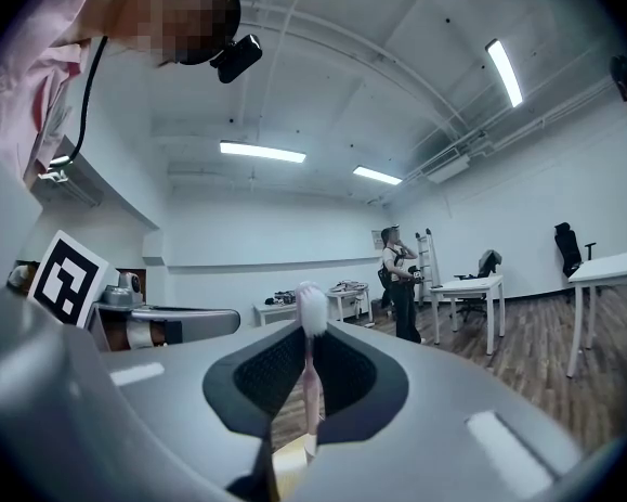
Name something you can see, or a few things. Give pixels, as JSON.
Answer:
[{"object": "toothbrush", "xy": [312, 375]}]

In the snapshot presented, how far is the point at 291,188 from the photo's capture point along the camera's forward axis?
3.42 m

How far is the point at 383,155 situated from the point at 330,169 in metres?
1.17

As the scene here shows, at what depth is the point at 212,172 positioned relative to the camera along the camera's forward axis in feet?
8.50

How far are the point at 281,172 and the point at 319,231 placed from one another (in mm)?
1536

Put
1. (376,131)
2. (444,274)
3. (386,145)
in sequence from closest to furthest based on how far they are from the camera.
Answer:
1. (376,131)
2. (386,145)
3. (444,274)

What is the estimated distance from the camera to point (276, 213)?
11.051 feet

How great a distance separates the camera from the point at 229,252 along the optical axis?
2.88m

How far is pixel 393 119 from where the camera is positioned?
2098 mm

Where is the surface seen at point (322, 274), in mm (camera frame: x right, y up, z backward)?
(190, -525, -3562)

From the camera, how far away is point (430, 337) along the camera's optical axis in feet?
6.20

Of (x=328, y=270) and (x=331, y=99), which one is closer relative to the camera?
(x=331, y=99)

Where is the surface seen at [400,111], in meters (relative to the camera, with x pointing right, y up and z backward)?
(1.398, 2.216, -1.919)

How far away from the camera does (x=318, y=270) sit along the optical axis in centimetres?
356.0

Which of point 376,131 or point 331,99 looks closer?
point 331,99

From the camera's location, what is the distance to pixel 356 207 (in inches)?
167.52

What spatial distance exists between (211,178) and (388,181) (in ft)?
11.40

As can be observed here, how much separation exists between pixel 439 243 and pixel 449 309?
1.50 metres
